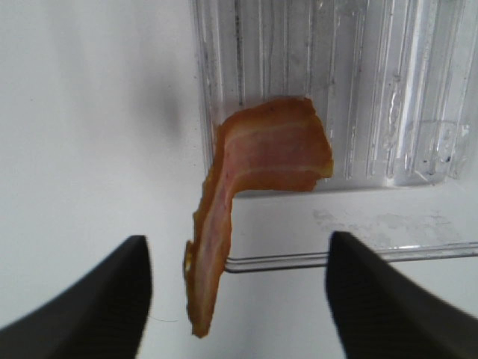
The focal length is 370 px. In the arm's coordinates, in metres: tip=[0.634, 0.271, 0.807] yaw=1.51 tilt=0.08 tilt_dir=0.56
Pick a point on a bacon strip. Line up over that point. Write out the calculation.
Bacon strip: at (272, 146)
Going straight down, the gripper lands at: (231, 191)
Error right in the image ≈ 0.021 m
Error up in the image ≈ 0.011 m
Image right, in the arm's axes = (cos(yaw), sin(yaw)) = (cos(1.51), sin(1.51)) = (0.061, 0.998)
Image up, in the arm's axes = (-sin(yaw), cos(yaw)) = (-0.998, 0.061)
Move = error right × image right + error up × image up = 0.021 × (0.061, 0.998) + 0.011 × (-0.998, 0.061) = (-0.010, 0.022) m
Target = tip + move = (0.634, 0.271) + (-0.010, 0.022) = (0.624, 0.293) m
Length of the move = √((-0.010)² + 0.022²) = 0.024 m
Lined up to begin with (within 0.02 m)? 0.024 ≥ 0.02, so no
